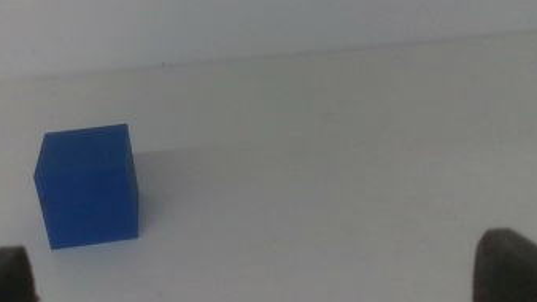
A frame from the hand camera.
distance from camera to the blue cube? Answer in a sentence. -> Its depth is about 397 millimeters.
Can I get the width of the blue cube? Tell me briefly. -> Maybe 53 millimeters.
